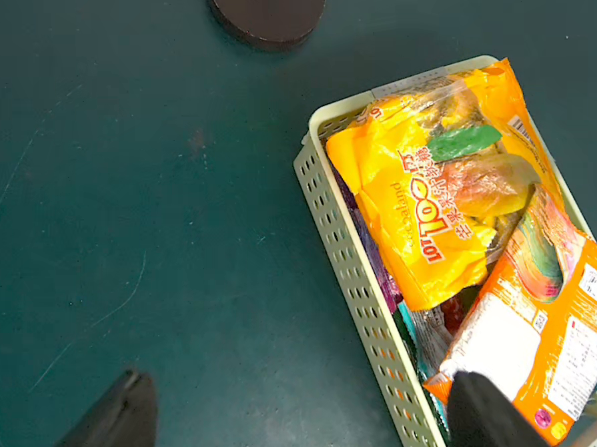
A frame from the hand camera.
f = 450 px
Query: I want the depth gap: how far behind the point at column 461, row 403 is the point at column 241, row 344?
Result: 27.1 cm
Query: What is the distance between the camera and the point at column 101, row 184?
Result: 35.6 cm
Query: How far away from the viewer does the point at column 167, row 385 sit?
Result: 35.0 cm
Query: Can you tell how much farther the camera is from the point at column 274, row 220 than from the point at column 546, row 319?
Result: 7.9 cm
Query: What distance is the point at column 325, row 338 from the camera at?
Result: 38.9 cm
